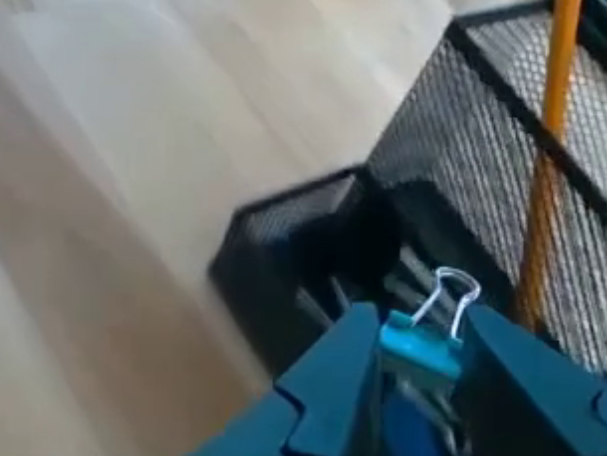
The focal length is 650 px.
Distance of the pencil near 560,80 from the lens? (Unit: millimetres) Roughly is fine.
186 millimeters
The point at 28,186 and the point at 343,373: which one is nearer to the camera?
the point at 343,373
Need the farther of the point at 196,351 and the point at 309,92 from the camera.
the point at 309,92
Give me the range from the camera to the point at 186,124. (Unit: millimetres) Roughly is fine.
250 millimeters
